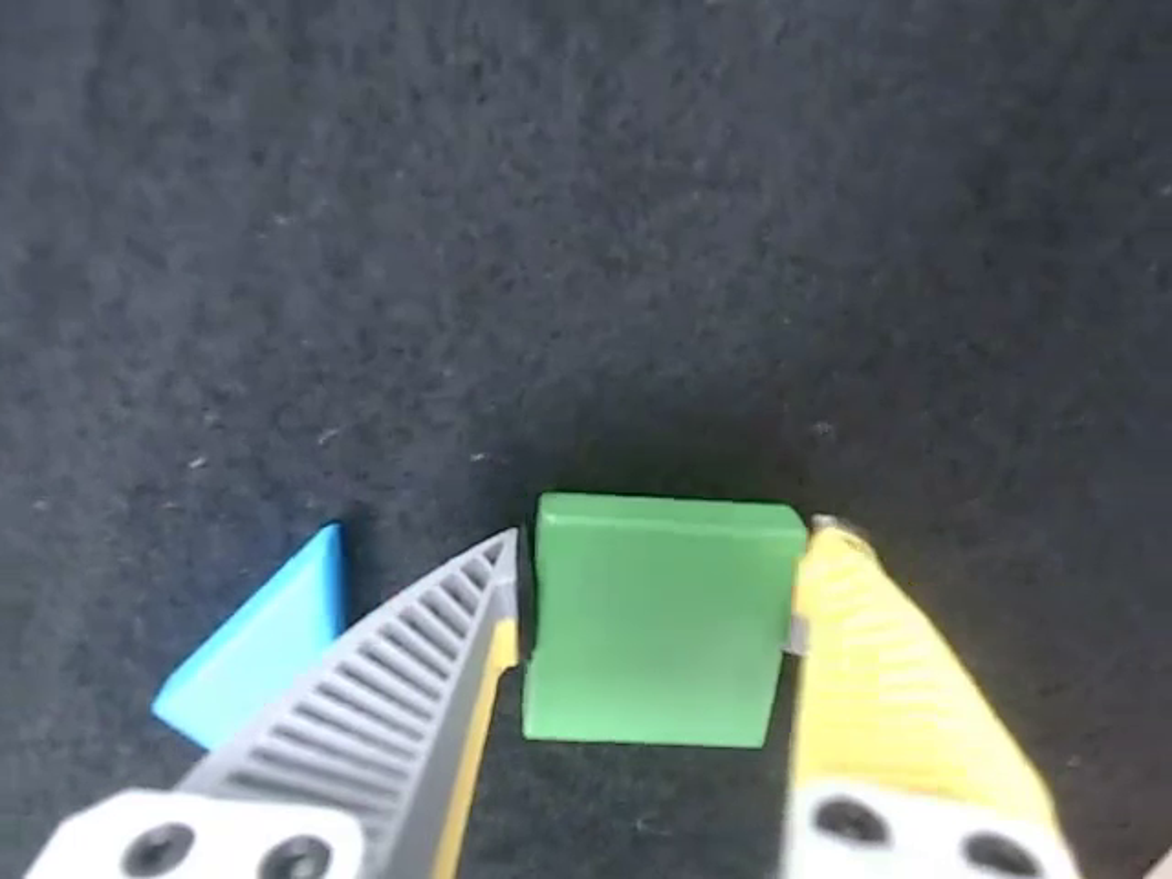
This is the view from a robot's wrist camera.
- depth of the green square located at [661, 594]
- about 0.103 meters
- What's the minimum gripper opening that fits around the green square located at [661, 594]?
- about 0.031 meters
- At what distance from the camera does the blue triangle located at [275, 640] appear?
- about 0.109 meters
